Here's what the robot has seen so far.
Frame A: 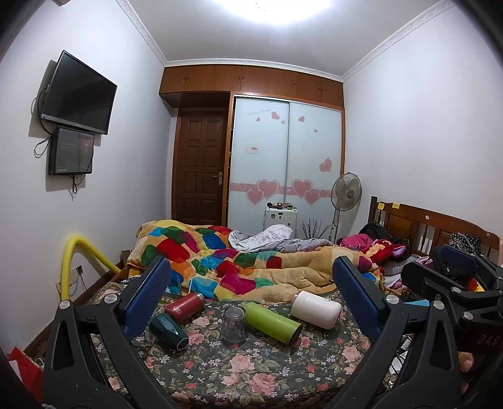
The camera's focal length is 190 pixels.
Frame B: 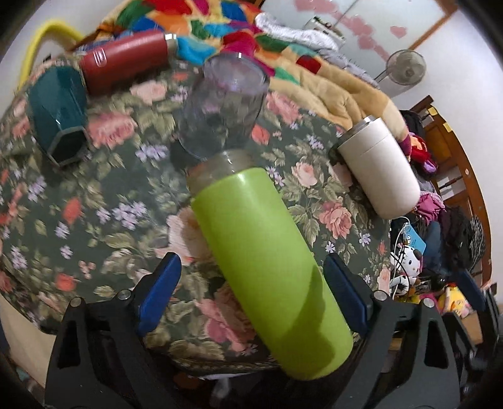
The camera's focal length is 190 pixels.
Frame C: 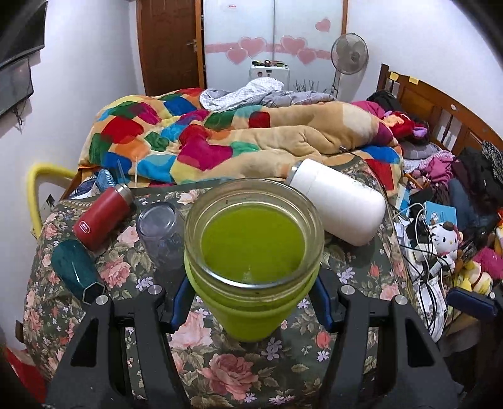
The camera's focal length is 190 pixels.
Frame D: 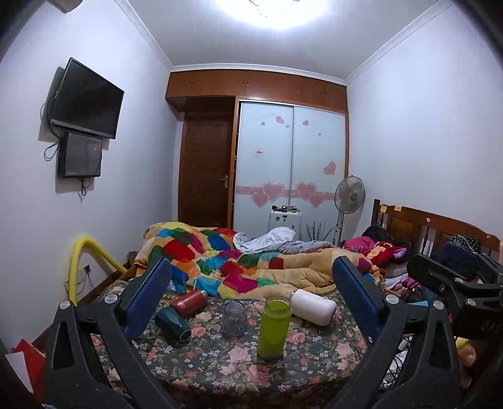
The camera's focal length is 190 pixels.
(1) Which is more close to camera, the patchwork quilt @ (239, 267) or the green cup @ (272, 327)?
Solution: green cup
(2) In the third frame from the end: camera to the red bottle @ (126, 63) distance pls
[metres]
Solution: 0.14
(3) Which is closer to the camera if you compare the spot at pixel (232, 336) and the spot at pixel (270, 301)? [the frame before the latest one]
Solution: spot at pixel (270, 301)
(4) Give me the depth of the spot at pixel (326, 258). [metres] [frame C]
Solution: 0.25
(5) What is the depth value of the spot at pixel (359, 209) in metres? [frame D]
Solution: 2.02
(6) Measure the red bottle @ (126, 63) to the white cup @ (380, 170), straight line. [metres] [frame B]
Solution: 0.33
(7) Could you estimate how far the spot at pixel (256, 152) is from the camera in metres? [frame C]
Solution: 0.53
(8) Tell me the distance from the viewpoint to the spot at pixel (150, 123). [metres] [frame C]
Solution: 0.65
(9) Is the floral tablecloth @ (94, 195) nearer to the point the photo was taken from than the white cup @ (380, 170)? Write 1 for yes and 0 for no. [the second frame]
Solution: 1
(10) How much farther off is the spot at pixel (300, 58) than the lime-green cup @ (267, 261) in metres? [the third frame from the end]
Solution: 0.42
